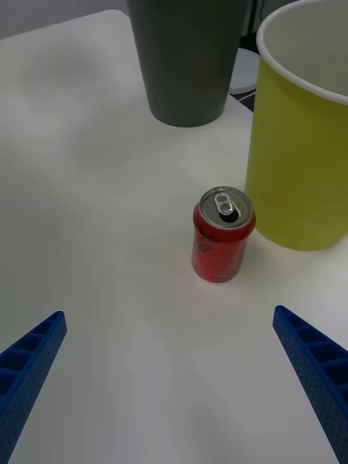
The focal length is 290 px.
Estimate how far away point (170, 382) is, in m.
0.298
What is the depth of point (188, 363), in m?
0.309
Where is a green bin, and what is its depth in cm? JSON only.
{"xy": [301, 137], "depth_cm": 25.2}
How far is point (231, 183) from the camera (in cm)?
46.4
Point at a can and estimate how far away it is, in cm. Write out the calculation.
Position in the image: (222, 236)
Opposite edges: (194, 233), (249, 235)
Span in pixels = sqrt((249 - 194)**2 + (235 - 233)**2) = 55 px
Physical span ~ 5.5 cm
Depth = focal length * physical span / span in pixels = 290 * 5.5 / 55 = 29.0 cm
